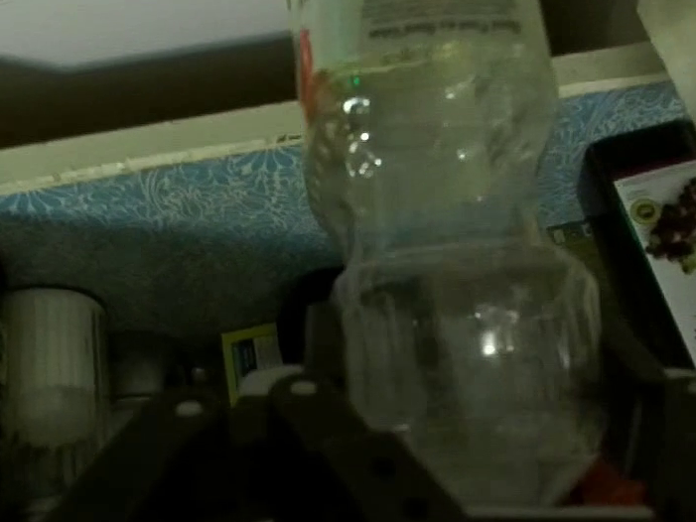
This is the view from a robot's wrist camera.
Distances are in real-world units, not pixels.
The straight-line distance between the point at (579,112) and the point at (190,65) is 213 millimetres.
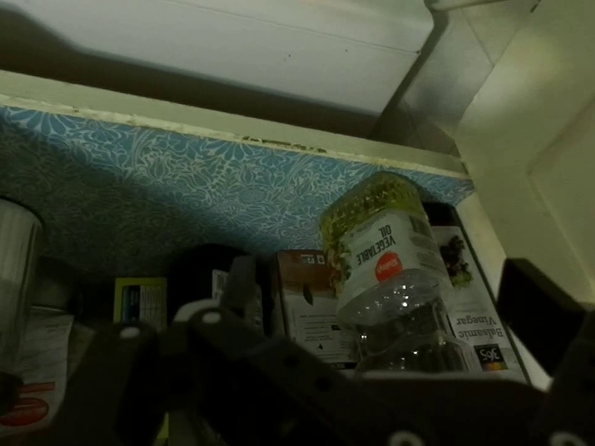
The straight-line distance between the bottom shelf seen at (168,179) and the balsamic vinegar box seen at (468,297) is 244 millimetres.
